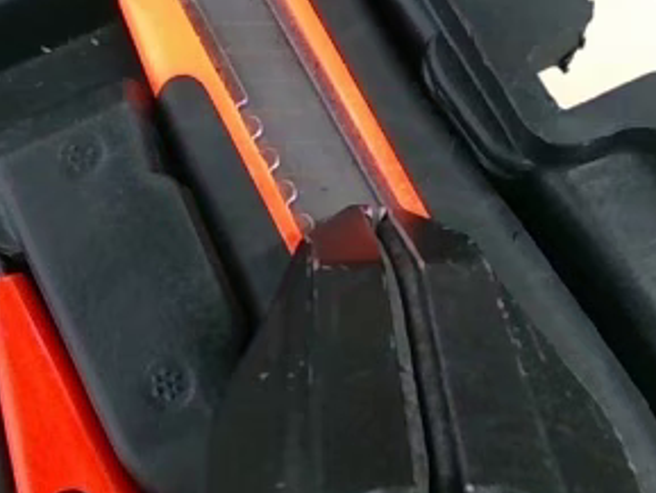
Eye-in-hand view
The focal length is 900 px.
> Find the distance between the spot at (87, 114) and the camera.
That's 0.108 metres.
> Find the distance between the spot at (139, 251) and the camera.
That's 0.102 metres.
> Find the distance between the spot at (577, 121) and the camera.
That's 0.096 metres.
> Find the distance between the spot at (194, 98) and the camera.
That's 0.108 metres.
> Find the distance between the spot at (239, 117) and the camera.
That's 0.108 metres.
